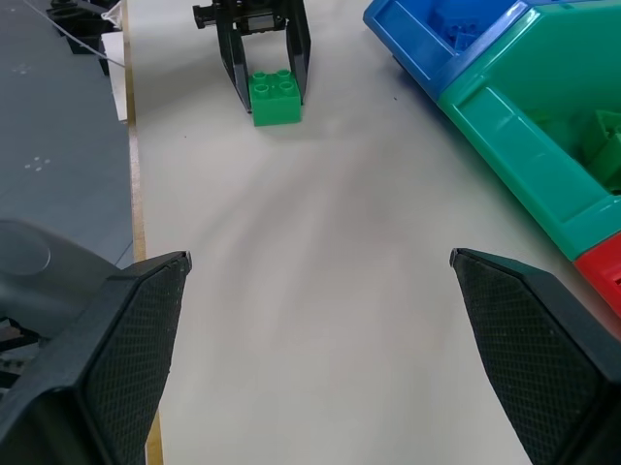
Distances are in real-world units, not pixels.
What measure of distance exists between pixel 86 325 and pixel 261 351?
0.11 metres

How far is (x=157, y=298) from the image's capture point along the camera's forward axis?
0.08 metres

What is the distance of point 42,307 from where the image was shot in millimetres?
325

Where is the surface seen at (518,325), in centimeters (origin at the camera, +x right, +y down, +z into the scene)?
(4.1, 1.8, 7.3)

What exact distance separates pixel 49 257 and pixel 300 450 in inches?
12.23

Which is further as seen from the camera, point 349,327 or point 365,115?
point 365,115

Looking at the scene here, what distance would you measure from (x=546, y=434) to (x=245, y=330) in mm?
127

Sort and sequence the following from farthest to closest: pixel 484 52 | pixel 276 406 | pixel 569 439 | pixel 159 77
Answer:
pixel 159 77
pixel 484 52
pixel 276 406
pixel 569 439

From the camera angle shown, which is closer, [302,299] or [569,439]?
[569,439]

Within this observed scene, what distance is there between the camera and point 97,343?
58mm

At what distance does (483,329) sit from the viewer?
0.287 feet

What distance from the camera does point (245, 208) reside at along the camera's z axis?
21.7 cm

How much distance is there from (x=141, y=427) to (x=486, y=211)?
0.648 feet

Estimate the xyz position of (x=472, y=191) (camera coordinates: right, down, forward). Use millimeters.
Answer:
(96, -23, 220)

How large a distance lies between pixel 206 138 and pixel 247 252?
9.7 cm

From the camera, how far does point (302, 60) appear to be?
25.7 cm

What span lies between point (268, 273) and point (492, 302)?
4.84 inches

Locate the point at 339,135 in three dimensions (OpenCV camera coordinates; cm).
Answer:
(2.3, -6.5, 25.7)

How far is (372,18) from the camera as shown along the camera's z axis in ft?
0.93

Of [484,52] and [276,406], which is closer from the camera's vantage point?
[276,406]

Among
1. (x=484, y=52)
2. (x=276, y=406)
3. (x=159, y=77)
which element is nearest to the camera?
(x=276, y=406)

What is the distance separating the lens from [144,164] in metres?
0.23

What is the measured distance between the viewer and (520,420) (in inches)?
2.84
